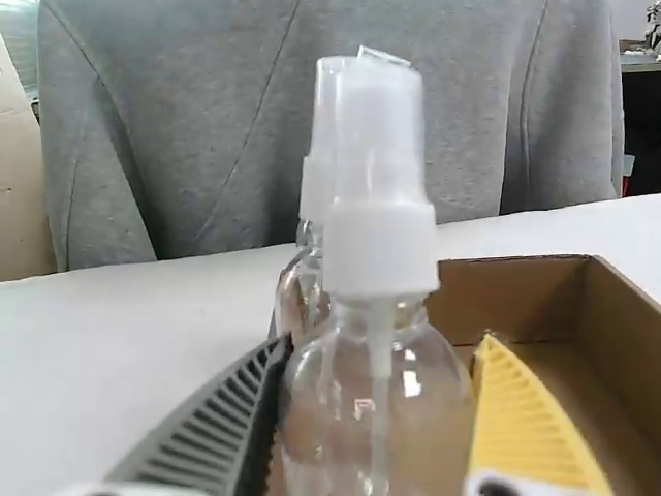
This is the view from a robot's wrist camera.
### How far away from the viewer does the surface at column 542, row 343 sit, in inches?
10.2 inches or so.

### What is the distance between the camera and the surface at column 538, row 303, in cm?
Maybe 25.0 centimeters.

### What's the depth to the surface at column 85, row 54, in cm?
Roughly 35.3 centimeters from the viewpoint.

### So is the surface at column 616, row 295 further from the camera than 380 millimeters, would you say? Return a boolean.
False

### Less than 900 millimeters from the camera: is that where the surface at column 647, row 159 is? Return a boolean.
False

